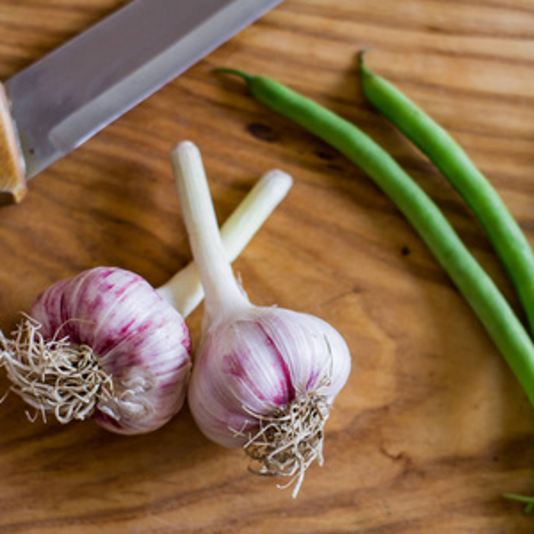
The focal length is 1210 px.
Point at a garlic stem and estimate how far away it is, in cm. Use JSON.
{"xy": [205, 235], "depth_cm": 34.6}
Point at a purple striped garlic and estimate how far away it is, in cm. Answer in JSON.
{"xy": [255, 355], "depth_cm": 31.7}
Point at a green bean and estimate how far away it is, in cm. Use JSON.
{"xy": [506, 250], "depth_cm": 35.8}
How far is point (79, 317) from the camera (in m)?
0.319
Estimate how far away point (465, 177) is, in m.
0.361
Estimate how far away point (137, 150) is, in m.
0.369
